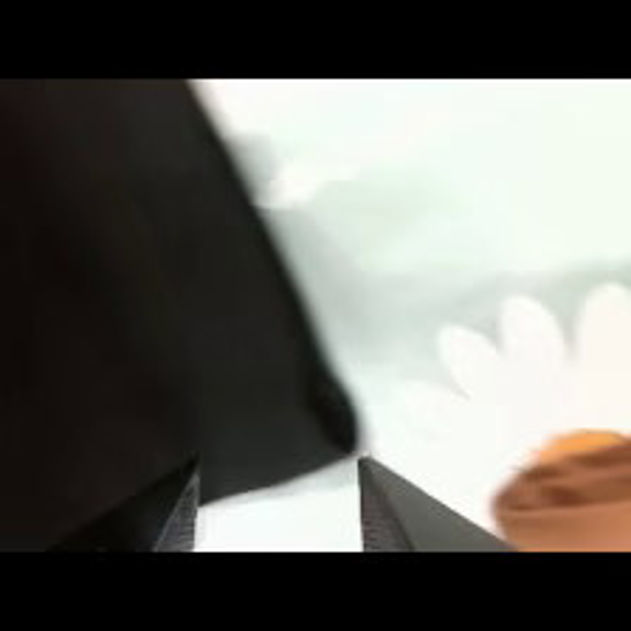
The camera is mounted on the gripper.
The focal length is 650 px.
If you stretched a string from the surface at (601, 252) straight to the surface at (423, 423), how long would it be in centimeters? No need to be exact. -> 7 cm
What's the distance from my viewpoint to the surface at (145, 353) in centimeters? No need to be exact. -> 24 cm
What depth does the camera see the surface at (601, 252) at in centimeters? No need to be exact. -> 17 cm
